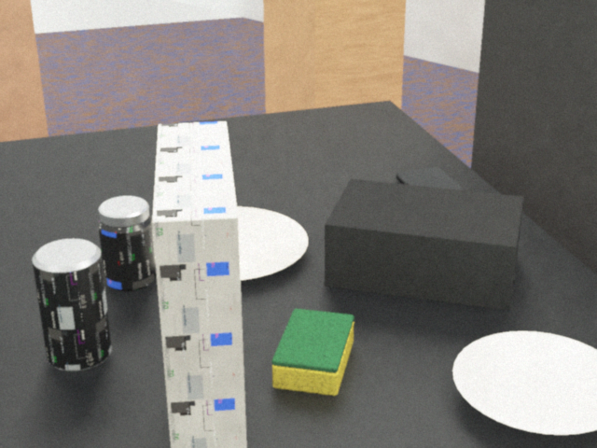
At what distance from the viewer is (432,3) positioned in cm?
454.0

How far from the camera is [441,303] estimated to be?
3.509ft

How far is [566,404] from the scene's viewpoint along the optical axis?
2.942 ft

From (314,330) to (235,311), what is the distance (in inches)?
10.32

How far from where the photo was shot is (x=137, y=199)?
109.1cm

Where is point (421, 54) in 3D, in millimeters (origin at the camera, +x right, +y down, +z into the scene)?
(610, -842, 4687)

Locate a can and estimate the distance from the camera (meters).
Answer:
[72,304], 0.916 meters

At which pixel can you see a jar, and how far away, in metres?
(127, 243), 1.063 metres

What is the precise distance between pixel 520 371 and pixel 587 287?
8.14 inches

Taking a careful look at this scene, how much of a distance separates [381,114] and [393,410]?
2.702 feet

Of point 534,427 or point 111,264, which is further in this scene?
point 111,264

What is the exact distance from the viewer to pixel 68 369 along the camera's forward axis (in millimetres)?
949

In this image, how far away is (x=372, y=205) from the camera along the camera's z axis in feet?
3.65

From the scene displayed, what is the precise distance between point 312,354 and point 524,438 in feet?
0.70

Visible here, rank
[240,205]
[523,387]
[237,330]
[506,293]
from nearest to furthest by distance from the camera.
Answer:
[237,330] → [523,387] → [506,293] → [240,205]

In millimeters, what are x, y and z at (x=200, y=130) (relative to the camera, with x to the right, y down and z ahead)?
(-87, -83, 832)

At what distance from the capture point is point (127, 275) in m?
1.08

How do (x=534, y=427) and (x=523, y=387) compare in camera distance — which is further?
(x=523, y=387)

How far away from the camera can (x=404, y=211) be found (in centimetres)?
109.8
